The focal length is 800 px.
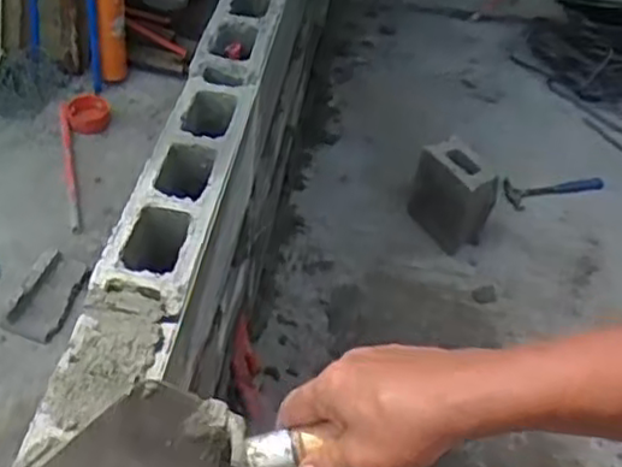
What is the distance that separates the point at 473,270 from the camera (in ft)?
6.04

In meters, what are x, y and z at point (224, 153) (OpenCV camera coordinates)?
(-0.107, -0.098, 0.972)

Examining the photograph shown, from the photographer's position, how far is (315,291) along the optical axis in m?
1.80

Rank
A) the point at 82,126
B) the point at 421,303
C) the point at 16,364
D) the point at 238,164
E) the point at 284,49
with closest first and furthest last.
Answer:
the point at 238,164
the point at 284,49
the point at 16,364
the point at 421,303
the point at 82,126

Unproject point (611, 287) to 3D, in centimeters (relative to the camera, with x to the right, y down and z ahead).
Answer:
(69.2, 12.2, 188.6)

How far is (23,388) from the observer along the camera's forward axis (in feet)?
4.98

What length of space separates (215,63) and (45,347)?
786 millimetres

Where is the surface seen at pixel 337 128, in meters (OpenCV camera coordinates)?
(0.069, -0.277, 2.092)

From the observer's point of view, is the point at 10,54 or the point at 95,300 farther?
the point at 10,54

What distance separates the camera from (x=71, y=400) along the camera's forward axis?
2.261 ft

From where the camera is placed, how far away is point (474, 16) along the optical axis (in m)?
2.59

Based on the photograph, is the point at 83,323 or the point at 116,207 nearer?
the point at 83,323

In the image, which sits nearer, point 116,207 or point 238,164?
point 238,164

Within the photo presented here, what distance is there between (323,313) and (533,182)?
0.71 m

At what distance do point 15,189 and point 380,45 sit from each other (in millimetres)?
1243

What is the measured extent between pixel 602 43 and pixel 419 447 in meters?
2.12

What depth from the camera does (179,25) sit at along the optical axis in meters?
2.45

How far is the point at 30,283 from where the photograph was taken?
1657mm

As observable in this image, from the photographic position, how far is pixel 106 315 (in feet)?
2.49

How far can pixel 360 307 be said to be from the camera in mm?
1758

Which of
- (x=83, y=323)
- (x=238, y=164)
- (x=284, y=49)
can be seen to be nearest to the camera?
(x=83, y=323)

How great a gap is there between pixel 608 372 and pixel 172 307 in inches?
17.91

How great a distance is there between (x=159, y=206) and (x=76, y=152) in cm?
124.7
